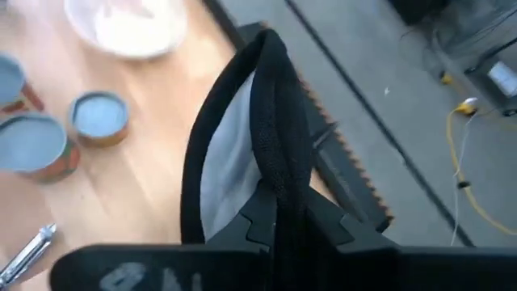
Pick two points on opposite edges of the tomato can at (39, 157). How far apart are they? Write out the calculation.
Physical size ≈ 7.4 cm
Opposite edges: (39, 113), (39, 182)
Size in the image = 182 − 113 = 69 px
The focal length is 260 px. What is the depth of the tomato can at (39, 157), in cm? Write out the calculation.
Depth = focal length × physical size ÷ size in the image = 260 × 7.4 ÷ 69 = 27.9 cm
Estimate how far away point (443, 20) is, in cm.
258.1
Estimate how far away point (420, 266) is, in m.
0.034
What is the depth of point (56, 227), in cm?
29.0
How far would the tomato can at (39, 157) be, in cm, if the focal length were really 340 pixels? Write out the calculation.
Depth = focal length × physical size ÷ size in the image = 340 × 7.4 ÷ 69 = 36.5 cm
